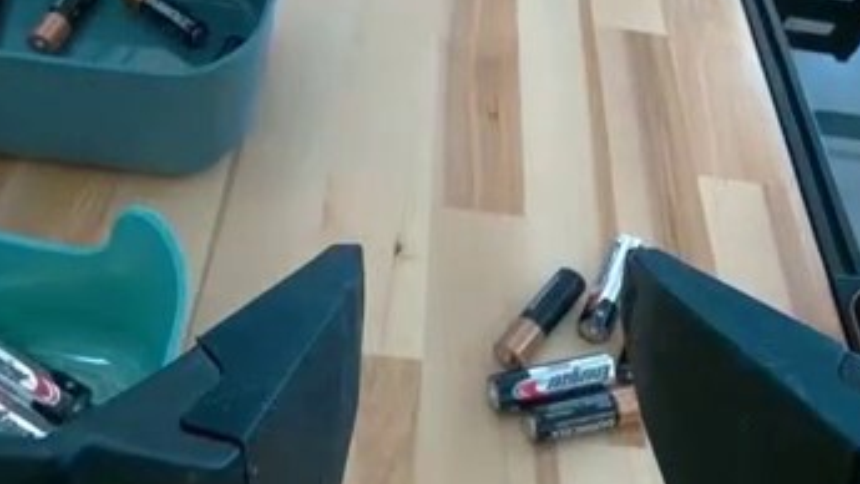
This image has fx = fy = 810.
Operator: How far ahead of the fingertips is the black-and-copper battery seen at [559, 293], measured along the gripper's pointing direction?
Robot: Around 7.6 inches to go.
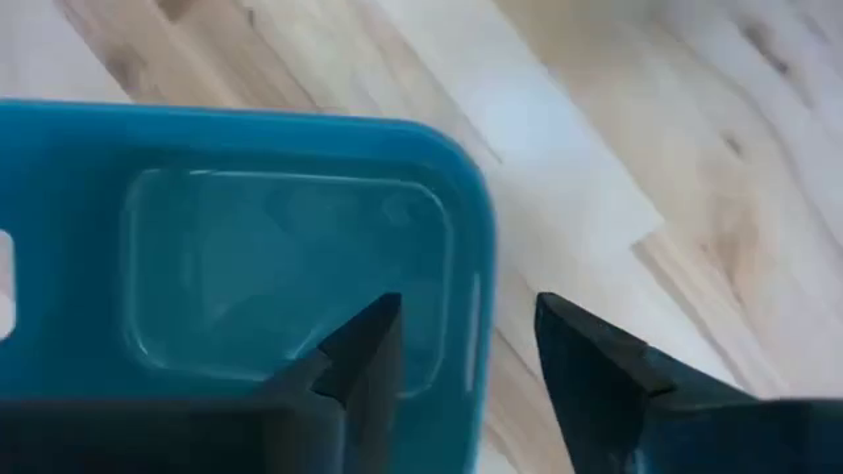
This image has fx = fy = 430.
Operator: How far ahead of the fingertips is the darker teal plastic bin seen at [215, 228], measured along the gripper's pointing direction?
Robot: Around 4.5 inches to go.
